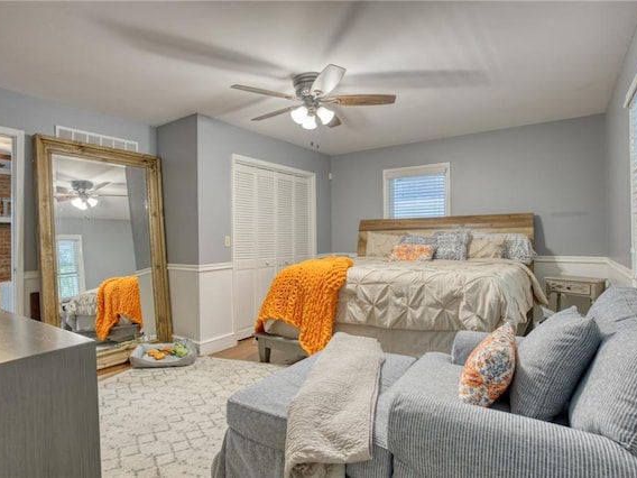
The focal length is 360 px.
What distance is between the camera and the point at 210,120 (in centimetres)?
385

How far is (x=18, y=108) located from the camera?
3.08 metres

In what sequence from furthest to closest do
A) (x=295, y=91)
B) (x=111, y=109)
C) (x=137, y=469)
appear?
(x=111, y=109)
(x=295, y=91)
(x=137, y=469)

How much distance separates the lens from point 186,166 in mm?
3812

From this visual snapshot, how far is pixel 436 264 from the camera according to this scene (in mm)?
3591

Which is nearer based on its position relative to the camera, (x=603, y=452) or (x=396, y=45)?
(x=603, y=452)

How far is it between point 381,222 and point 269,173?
5.78 ft

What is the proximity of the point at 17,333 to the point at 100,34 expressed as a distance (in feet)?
7.03

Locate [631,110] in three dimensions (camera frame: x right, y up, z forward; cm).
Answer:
(213, 87, 252)

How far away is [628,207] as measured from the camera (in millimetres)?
2757

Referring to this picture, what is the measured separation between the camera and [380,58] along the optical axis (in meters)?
2.60

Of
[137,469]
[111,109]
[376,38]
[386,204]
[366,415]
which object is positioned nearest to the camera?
[366,415]

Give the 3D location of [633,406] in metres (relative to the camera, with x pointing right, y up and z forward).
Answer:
(0.78, -0.41, 0.91)

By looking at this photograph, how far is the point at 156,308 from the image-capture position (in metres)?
3.88

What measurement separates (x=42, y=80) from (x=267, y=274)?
2915 mm

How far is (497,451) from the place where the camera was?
1013 millimetres

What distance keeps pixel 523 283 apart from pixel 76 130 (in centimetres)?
442

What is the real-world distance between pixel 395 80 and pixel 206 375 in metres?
2.93

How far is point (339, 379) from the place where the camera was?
4.98 ft

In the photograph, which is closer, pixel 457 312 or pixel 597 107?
pixel 457 312

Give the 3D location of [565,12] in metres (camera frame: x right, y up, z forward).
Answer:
(1.43, 1.31, 2.14)

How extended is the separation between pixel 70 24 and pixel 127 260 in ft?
7.35

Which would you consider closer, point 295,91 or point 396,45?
point 396,45
